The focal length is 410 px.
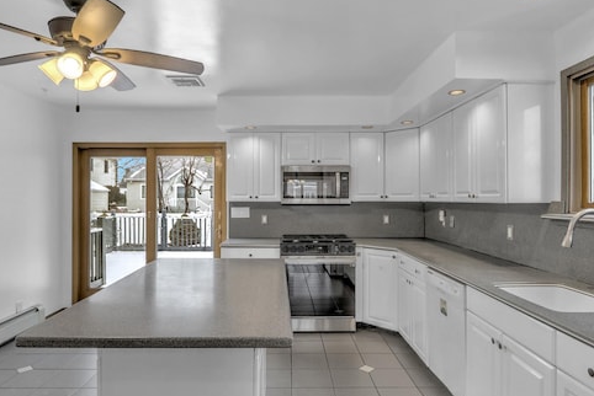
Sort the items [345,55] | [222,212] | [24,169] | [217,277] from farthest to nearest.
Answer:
[222,212] > [24,169] > [345,55] > [217,277]

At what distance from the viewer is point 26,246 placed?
170 inches

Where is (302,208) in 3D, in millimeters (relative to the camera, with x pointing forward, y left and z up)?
(4954, -67, -126)

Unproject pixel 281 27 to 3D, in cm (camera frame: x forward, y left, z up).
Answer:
(260, 10, 109)

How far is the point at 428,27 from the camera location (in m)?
2.60

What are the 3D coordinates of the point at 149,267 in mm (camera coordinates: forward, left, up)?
(2793, 1003, -473)

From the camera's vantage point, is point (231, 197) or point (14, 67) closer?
point (14, 67)

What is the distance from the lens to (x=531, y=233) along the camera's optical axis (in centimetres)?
289

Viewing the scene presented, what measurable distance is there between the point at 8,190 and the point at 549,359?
460 centimetres

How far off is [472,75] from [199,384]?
2427 mm

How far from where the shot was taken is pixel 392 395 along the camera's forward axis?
2.89m

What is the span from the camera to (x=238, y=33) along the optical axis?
106 inches

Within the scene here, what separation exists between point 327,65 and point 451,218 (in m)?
2.07

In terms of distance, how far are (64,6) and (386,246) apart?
3.27m

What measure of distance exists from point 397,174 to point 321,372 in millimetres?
2307

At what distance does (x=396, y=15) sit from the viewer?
7.96ft

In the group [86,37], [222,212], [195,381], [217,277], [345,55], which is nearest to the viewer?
[195,381]

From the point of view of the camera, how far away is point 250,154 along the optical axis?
15.3ft

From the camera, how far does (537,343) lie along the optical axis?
1.75 m

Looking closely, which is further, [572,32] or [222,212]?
[222,212]

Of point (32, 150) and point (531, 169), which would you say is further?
point (32, 150)

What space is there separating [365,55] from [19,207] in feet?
12.2

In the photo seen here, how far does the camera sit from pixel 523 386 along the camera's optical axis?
1.85 meters
